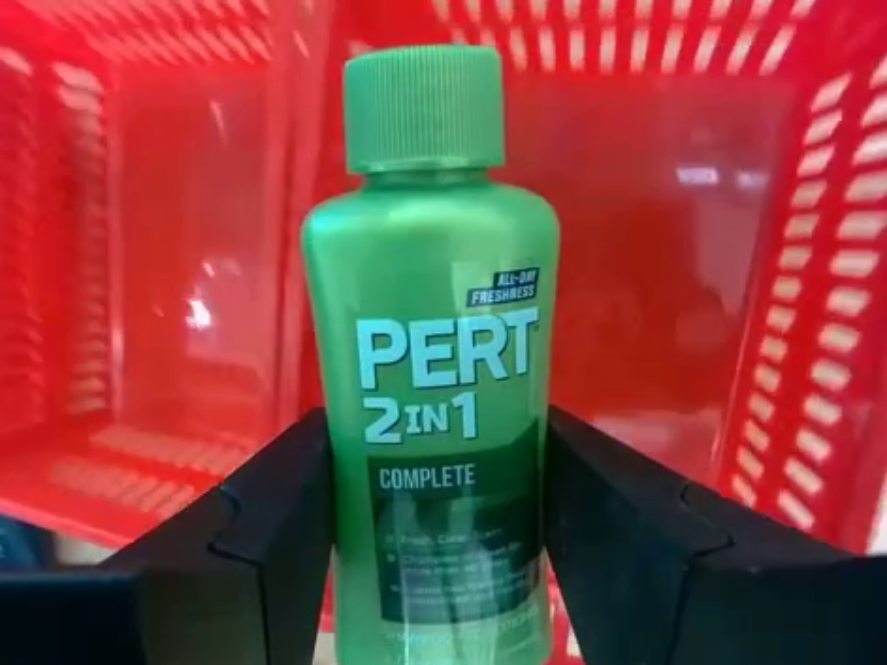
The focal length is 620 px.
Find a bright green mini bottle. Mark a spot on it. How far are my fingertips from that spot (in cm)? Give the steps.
Where the fingertips would meet: pixel (446, 443), depth ~ 10.9 cm
Bright green mini bottle: pixel (430, 245), depth ~ 7.7 cm
Ahead = object depth - fingertip depth = 7.7 - 10.9 = -3.2 cm
Right of the fingertips ~ -0.5 cm
Down from the fingertips ~ -3.0 cm
Straight-line distance = sqrt(ahead**2 + right**2 + down**2) = sqrt((-3.2)**2 + (-0.5)**2 + (-3.0)**2) = 4.4 cm
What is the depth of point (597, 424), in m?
0.170
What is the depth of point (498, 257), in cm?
7.8
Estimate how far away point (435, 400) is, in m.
0.081
